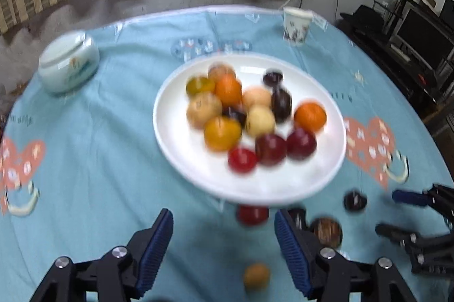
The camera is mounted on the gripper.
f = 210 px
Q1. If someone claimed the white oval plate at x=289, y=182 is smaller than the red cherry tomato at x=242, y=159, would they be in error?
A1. yes

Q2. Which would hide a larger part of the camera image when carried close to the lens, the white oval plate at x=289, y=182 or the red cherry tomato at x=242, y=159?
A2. the white oval plate

